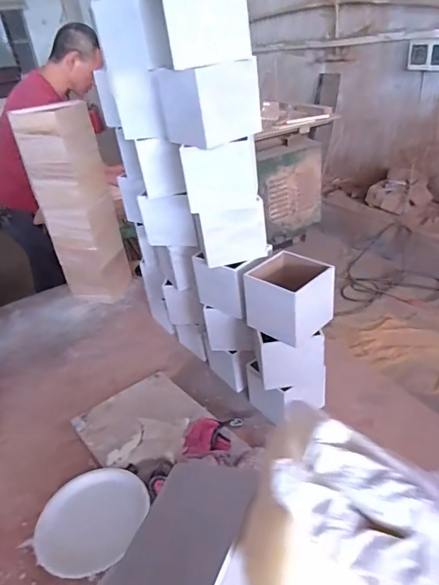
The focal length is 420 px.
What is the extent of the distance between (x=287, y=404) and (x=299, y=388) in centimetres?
3.7

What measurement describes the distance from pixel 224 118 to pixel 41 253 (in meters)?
1.637

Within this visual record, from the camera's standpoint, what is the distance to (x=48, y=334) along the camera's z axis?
4.009 ft

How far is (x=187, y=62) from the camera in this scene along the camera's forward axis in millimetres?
600

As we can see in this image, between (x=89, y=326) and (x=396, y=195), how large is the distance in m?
2.147

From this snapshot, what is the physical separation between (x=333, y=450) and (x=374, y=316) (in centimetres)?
219.9

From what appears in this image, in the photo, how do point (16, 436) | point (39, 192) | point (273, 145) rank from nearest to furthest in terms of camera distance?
point (16, 436) < point (39, 192) < point (273, 145)

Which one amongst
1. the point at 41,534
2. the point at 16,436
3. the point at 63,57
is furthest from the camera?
the point at 63,57

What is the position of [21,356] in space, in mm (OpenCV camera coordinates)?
(-535, 173, 1146)

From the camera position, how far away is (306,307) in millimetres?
689

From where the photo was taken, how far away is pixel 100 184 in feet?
3.923

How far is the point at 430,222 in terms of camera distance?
2.595 metres

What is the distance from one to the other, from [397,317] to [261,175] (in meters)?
1.122

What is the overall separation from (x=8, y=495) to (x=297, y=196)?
2321 millimetres

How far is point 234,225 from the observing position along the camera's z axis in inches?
29.16

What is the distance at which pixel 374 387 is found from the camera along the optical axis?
847 millimetres

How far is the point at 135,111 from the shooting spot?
0.743 metres

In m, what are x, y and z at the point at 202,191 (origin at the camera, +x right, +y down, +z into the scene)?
(-0.028, -0.167, 0.701)

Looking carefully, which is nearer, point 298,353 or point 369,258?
point 298,353

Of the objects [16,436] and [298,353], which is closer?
[298,353]

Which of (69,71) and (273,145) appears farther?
(273,145)

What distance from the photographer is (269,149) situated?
2.538 meters

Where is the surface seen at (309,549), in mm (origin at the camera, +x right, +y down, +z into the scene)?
(41, 119, 196)
